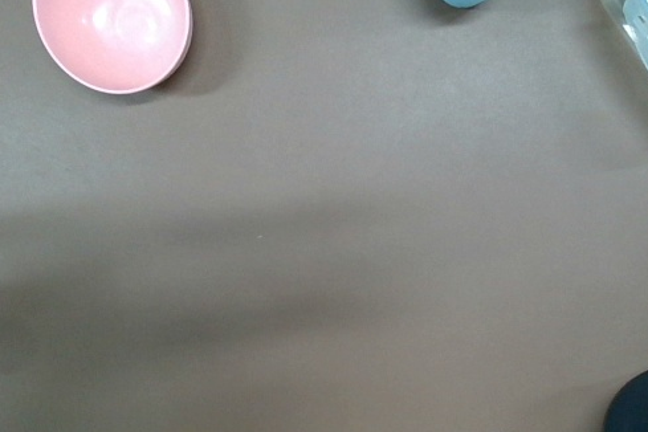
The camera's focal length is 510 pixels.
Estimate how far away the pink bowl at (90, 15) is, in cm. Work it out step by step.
Actual size: about 13.3 cm
Opposite edges: (35, 15), (190, 15)
Size in pixels = 190 - 35 = 155 px
Depth = focal length * actual size / size in pixels = 510 * 13.3 / 155 = 43.8 cm
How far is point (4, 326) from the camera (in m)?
0.57
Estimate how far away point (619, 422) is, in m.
0.55
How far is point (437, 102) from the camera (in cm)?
50.8
